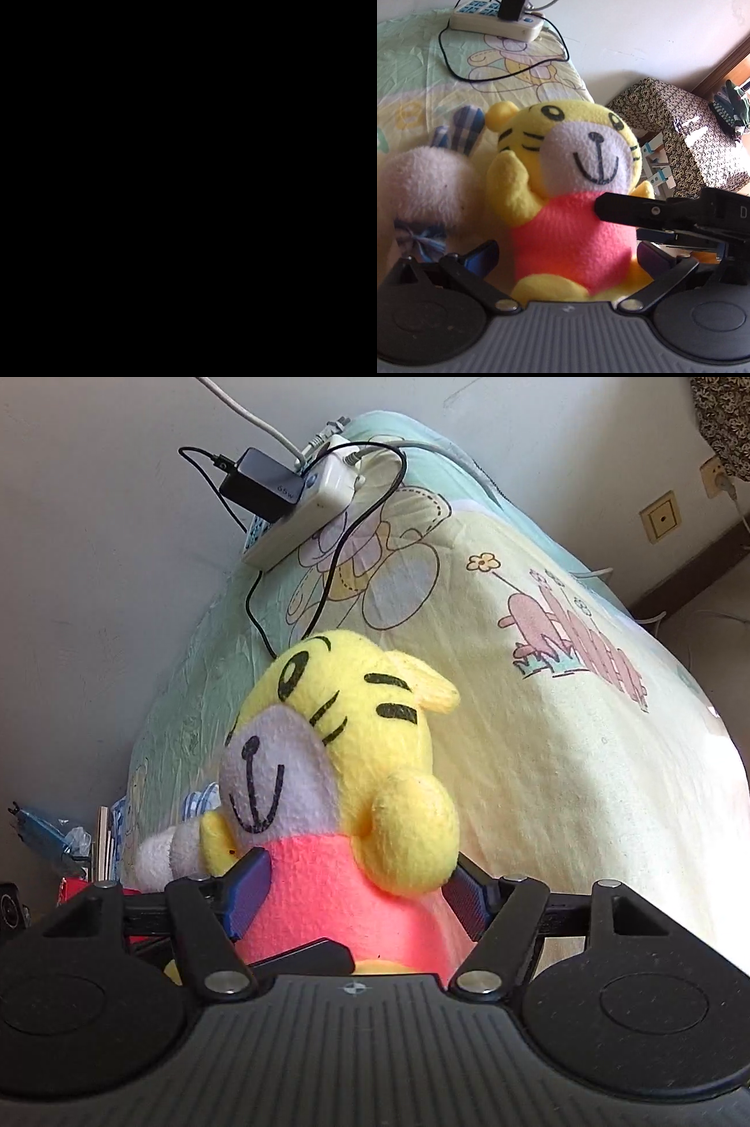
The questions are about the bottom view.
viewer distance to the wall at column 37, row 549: 42 cm
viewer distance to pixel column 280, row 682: 14 cm
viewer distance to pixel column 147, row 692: 71 cm
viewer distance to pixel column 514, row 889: 9 cm
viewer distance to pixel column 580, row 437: 44 cm
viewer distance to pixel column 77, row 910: 7 cm
